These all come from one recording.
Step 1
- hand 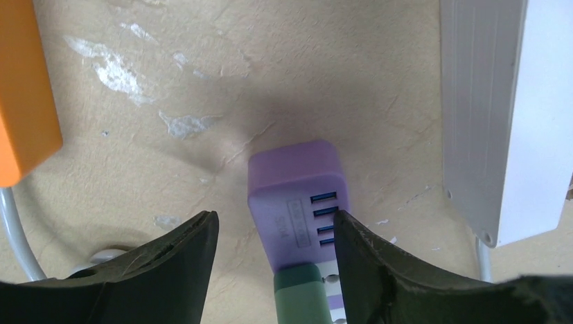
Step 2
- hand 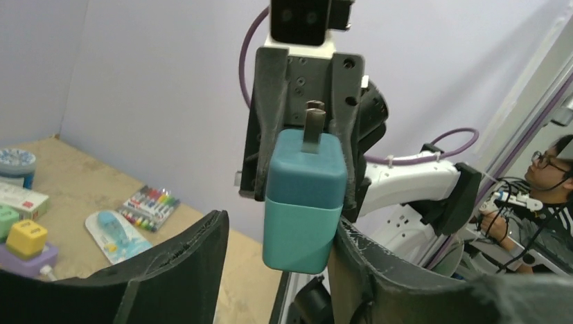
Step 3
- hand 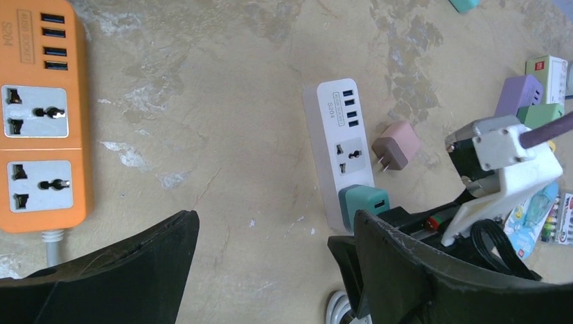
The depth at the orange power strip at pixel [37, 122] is 20 centimetres.
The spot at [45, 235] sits 21 centimetres from the camera.
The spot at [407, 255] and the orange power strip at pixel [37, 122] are 24 centimetres apart.
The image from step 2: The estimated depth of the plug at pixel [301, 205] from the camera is 10 centimetres.
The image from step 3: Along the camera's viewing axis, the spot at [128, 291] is 8 centimetres out.
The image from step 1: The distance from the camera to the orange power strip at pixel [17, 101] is 12 centimetres.
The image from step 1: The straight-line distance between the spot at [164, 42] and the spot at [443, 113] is 14 centimetres.
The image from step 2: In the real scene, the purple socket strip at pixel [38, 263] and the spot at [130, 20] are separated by 57 centimetres, point to point.
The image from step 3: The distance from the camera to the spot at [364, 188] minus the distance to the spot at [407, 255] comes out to 20 centimetres.
